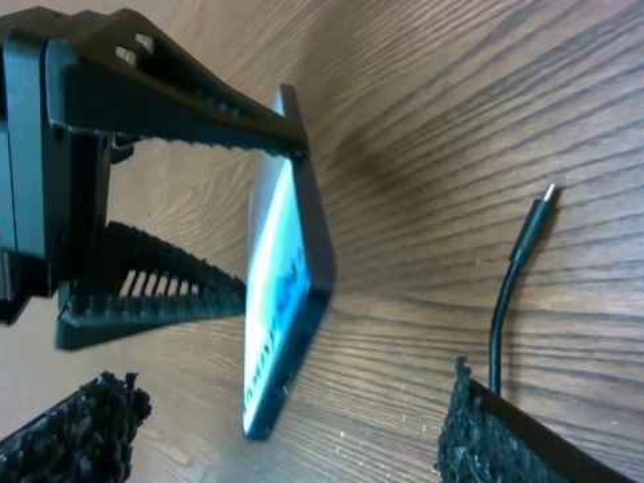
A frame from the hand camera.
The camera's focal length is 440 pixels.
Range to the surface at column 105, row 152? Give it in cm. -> 17.2 centimetres
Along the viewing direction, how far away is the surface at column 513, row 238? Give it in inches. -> 7.5 inches
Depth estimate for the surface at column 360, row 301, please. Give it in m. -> 0.259 metres
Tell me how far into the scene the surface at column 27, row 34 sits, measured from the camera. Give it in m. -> 0.103 metres
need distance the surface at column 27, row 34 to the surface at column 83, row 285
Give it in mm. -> 100 millimetres
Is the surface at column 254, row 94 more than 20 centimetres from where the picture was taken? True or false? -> true
